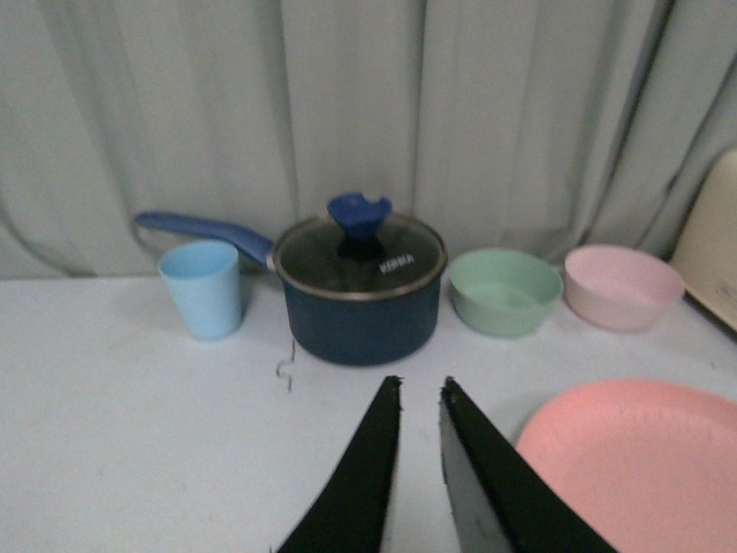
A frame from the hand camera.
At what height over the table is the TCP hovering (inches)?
9.4 inches
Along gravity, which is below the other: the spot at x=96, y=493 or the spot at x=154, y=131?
the spot at x=96, y=493
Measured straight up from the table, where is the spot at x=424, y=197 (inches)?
4.5 inches
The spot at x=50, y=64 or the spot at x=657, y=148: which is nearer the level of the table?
the spot at x=657, y=148
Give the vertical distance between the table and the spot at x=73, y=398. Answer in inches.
0.0 inches
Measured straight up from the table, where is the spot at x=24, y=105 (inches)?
8.9 inches
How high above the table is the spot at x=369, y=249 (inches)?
4.0 inches
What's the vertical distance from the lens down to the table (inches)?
12.3 inches
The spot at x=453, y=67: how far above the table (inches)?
9.9 inches
